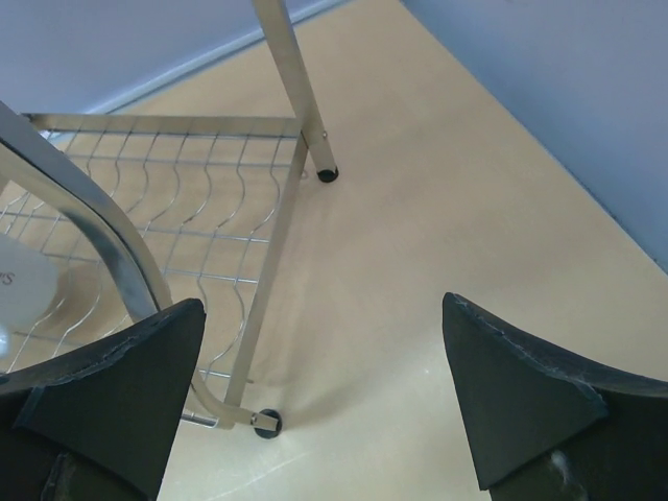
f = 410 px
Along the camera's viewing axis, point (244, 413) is 0.317 metres out.
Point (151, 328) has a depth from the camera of 0.111 metres.
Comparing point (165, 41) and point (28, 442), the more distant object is point (165, 41).
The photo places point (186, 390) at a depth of 0.132 metres.
